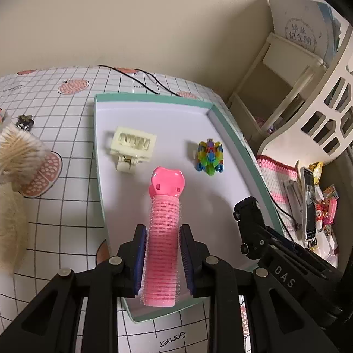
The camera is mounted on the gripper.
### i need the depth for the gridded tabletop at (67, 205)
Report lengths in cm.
14.8 cm

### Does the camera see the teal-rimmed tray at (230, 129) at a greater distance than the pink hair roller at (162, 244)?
Yes

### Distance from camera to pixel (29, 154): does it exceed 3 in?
Yes

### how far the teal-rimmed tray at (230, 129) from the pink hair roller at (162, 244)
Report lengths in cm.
25.1 cm

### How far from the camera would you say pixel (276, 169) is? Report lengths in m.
0.351 m

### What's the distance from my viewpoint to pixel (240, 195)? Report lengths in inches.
9.7 in

